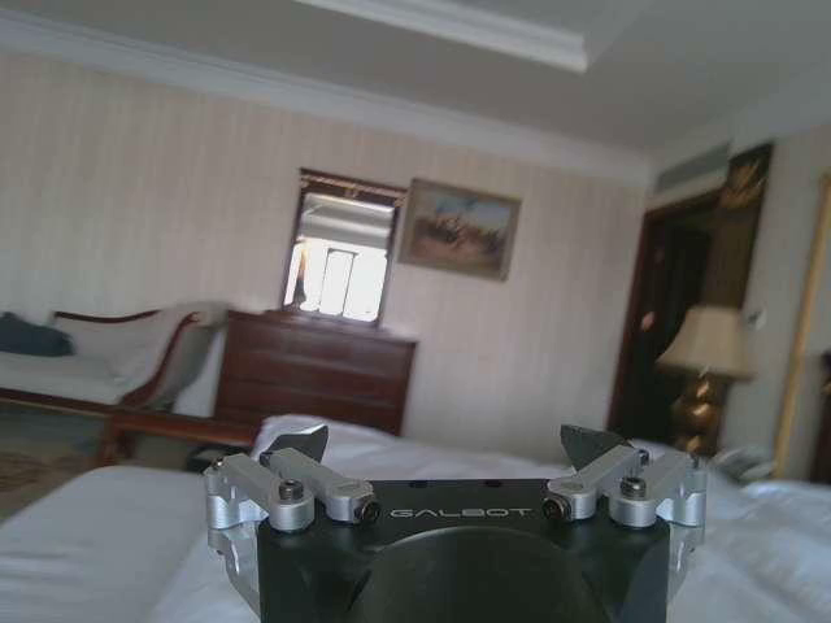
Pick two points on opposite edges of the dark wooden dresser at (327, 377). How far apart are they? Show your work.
Actual span ~ 108.9 cm
Opposite edges: (224, 362), (406, 390)
Span in pixels = sqrt((406 - 224)**2 + (390 - 362)**2) = 184 px
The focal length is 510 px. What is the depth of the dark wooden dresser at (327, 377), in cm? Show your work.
Distance = focal length * actual span / span in pixels = 510 * 108.9 / 184 = 301.8 cm
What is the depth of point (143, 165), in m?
3.33
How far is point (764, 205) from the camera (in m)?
2.60
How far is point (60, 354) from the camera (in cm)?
306.5
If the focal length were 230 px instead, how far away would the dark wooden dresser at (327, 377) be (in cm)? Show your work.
Distance = focal length * actual span / span in pixels = 230 * 108.9 / 184 = 136.1 cm
